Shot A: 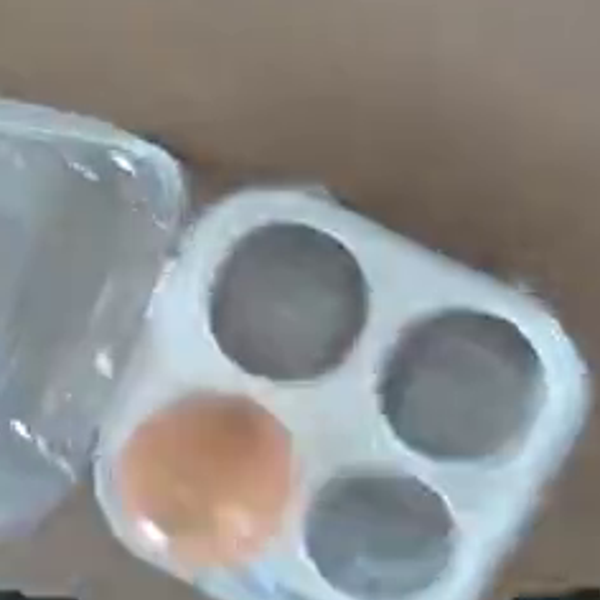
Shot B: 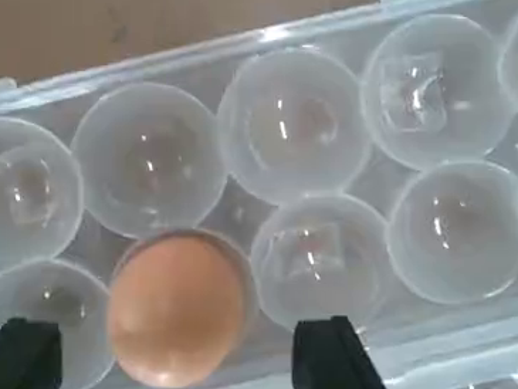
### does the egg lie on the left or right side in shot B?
Left

